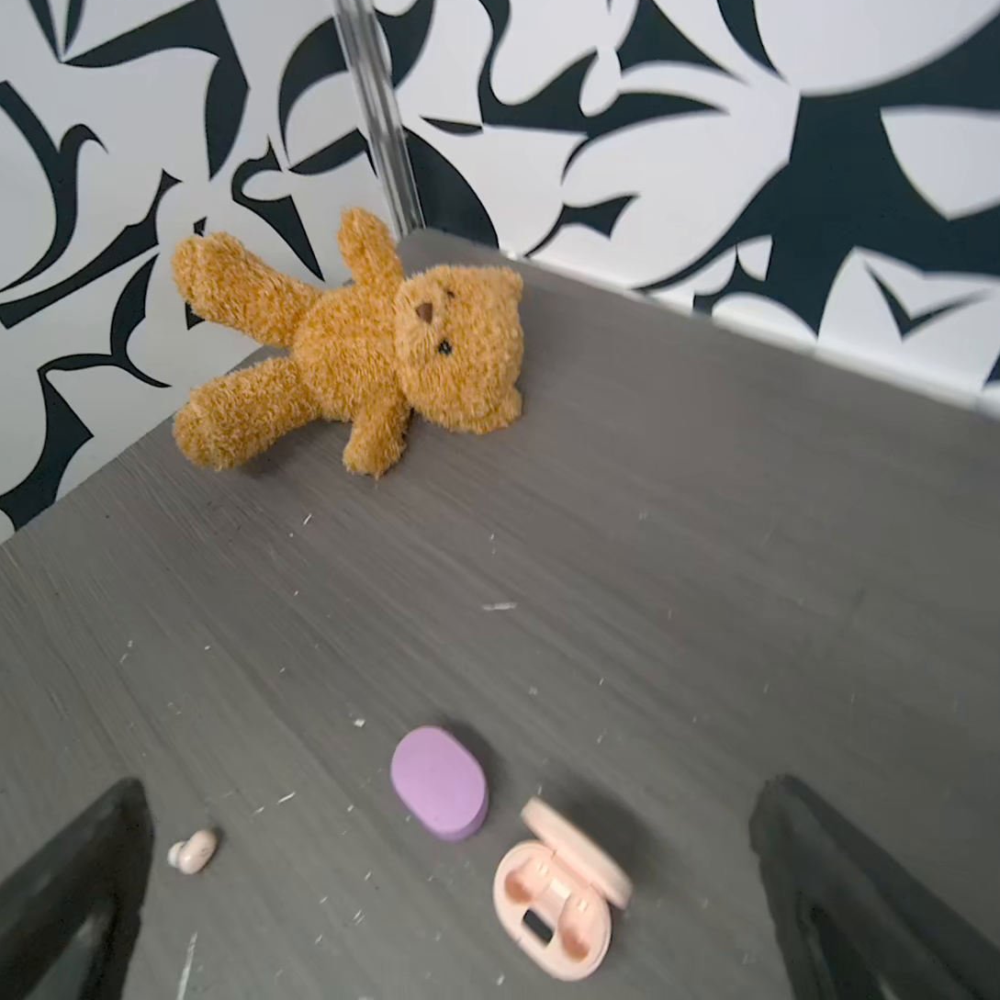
Prompt: Is the peach charging case seen at [556, 887] more than 40 cm distant from the gripper fingertips along a straight line? Write 1 for yes and 0 for no.
Response: 0

Prompt: Can you tell me whether the lilac case seen at [434, 772] is more than 40 cm from the gripper's fingertips in a straight line? Write 1 for yes and 0 for no.
Response: 0

